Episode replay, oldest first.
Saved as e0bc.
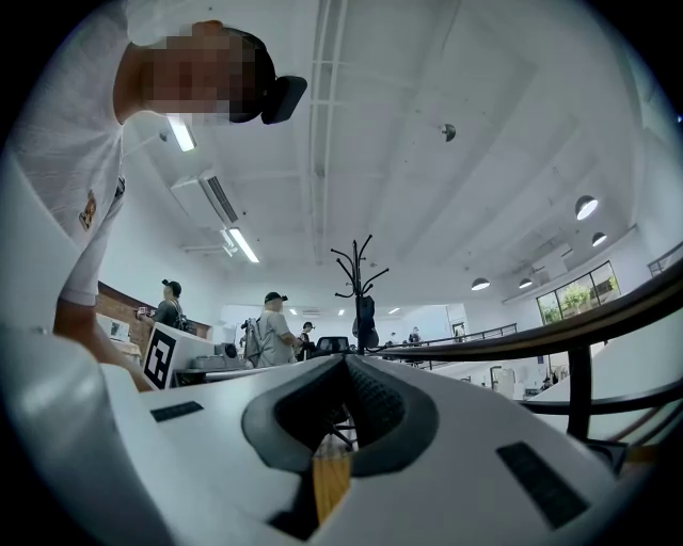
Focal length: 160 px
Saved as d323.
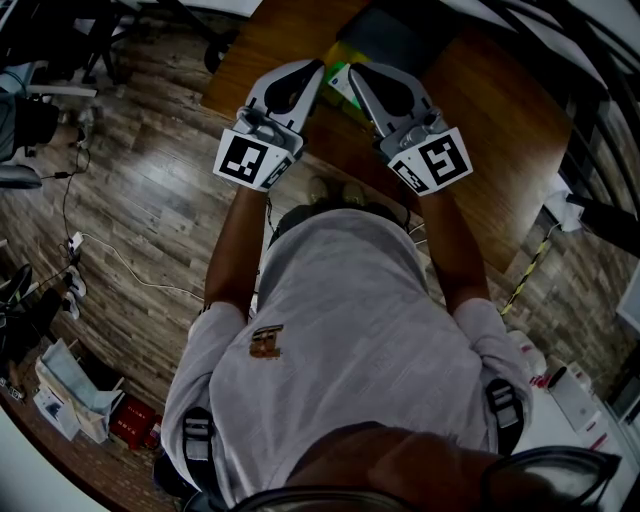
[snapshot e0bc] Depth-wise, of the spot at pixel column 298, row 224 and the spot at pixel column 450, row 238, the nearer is the spot at pixel column 298, row 224.
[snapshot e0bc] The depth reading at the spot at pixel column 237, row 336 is 4.18 m.
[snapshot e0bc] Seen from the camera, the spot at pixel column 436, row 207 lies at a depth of 3.28 m.
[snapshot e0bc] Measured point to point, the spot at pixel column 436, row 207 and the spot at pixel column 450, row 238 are 1.40 m apart.
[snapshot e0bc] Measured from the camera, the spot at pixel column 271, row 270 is 4.76 m away.
